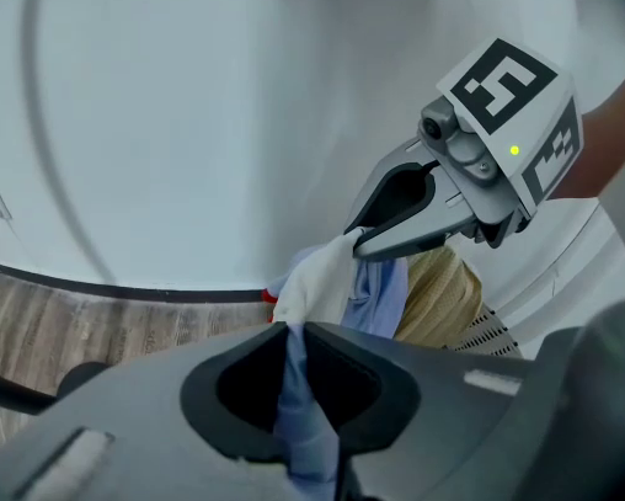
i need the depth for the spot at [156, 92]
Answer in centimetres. 14.8 centimeters.
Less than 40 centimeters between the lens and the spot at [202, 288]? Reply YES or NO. NO.
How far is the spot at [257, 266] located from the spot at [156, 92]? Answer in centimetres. 41.6 centimeters.
